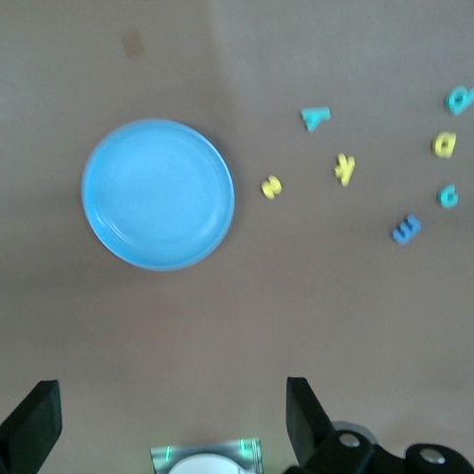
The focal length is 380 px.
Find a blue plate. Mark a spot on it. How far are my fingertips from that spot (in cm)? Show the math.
Where the fingertips would meet: at (175, 386), depth ≈ 16.4 cm
Blue plate: at (158, 187), depth ≈ 51.5 cm
Forward = object depth - fingertip depth = 51.5 - 16.4 = 35.1 cm
Right of the fingertips ≈ -4.5 cm
Down from the fingertips ≈ -13.5 cm
Total distance = sqrt(forward^2 + right^2 + down^2) = sqrt(35.1^2 + (-4.5)^2 + (-13.5)^2) = 37.9 cm
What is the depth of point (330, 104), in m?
0.486
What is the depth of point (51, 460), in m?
0.683
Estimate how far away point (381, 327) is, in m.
0.592
